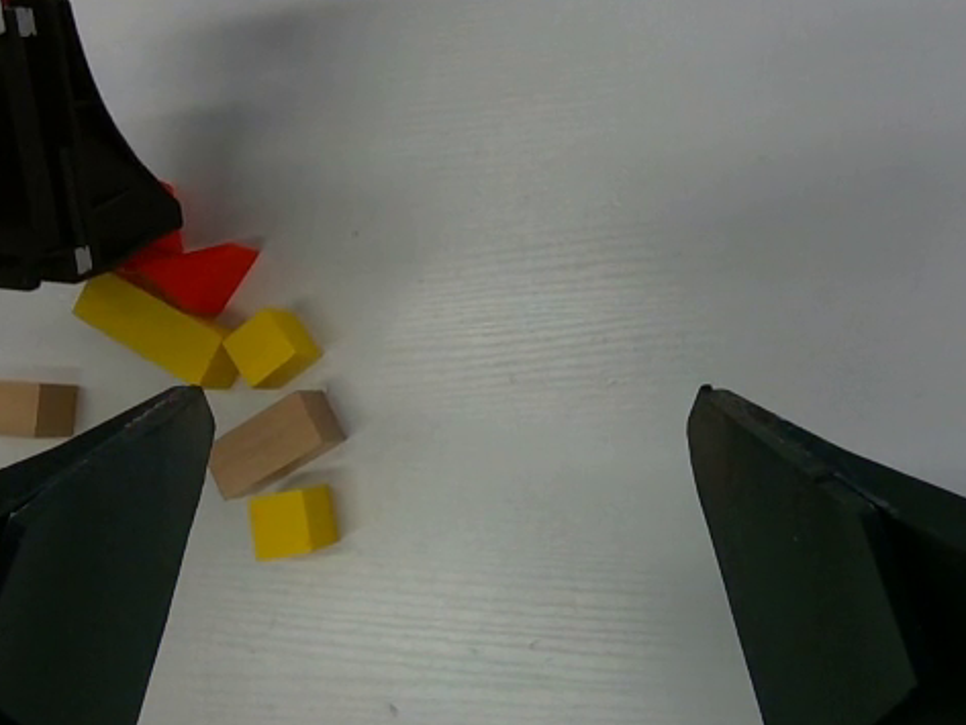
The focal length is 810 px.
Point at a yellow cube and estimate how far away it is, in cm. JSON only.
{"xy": [295, 521], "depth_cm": 31.3}
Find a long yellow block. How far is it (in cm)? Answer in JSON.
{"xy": [158, 331], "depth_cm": 34.2}
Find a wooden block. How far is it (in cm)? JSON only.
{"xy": [295, 429], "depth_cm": 31.9}
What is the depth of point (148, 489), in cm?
12.0
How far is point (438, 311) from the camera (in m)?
0.334
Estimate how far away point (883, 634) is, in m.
0.080
